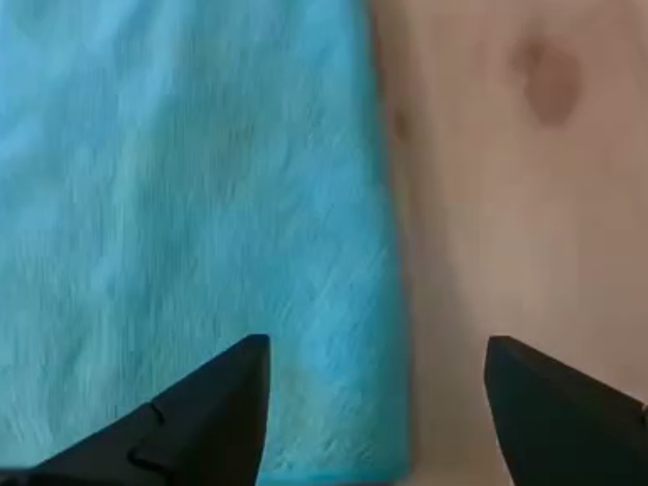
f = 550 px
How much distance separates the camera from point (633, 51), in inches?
7.0

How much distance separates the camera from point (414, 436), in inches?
6.1

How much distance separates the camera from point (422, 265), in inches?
6.9

